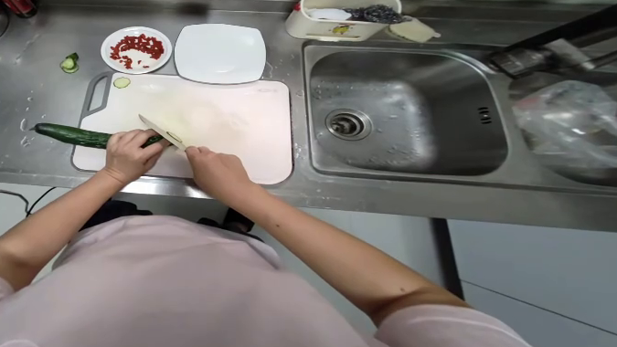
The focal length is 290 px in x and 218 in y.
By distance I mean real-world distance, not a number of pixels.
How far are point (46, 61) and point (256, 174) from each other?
1.718 ft

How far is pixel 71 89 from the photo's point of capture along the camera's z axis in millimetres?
418

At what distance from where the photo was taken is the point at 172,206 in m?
1.099

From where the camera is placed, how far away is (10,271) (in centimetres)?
25.0

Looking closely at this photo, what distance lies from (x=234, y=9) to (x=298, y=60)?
0.208m

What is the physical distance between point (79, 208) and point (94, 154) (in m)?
0.139

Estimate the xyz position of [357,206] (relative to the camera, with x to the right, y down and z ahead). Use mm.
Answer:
(71, 70, 644)

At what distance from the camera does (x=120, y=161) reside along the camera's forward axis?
0.402m

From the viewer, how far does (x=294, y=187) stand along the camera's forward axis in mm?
591

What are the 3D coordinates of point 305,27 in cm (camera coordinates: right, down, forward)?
(1.8, -37.8, 59.1)

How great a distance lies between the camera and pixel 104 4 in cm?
45.6

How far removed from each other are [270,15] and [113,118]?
0.456 meters

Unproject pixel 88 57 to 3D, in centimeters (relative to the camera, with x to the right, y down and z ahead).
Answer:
(-39.7, -29.1, 43.4)

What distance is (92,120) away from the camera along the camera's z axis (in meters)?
0.431

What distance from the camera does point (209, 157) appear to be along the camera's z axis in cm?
41.2

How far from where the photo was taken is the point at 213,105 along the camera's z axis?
1.739ft
